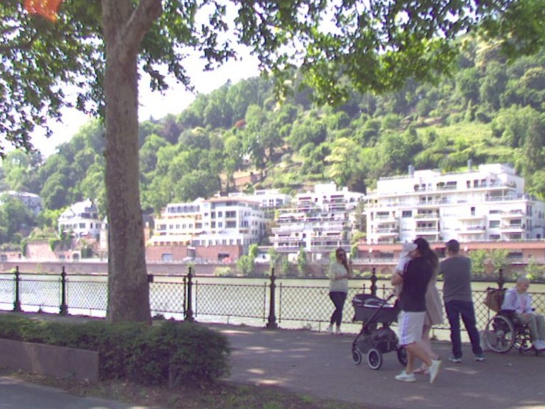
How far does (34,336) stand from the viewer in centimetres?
942

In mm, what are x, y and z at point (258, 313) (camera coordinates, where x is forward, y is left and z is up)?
(15723, 341, -2377)

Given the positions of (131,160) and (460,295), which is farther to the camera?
(131,160)

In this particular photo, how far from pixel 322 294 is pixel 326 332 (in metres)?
0.78

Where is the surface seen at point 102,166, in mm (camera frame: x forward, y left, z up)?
(11488, 2805, 606)

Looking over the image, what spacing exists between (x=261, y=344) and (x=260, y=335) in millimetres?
1552

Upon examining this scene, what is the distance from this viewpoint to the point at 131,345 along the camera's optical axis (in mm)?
8054

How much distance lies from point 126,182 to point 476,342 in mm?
5903

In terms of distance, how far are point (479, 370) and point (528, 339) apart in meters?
1.77

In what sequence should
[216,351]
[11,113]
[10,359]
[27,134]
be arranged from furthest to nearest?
[11,113] → [27,134] → [10,359] → [216,351]

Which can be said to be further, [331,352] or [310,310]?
[310,310]

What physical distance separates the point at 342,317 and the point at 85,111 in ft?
42.4

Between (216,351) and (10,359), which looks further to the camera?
(10,359)

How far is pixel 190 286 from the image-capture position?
16.8 meters

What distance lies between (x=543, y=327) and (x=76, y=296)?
1203 centimetres

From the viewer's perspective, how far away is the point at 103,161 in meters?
11.5

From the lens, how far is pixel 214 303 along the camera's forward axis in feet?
53.9

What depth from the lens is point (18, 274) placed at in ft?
65.8

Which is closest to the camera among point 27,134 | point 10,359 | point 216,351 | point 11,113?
point 216,351

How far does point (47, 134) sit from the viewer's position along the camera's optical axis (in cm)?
2238

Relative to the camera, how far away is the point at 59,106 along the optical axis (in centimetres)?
2239

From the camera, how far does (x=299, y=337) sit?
43.8 ft

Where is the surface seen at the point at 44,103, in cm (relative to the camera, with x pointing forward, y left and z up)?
(2454, 803, 343)
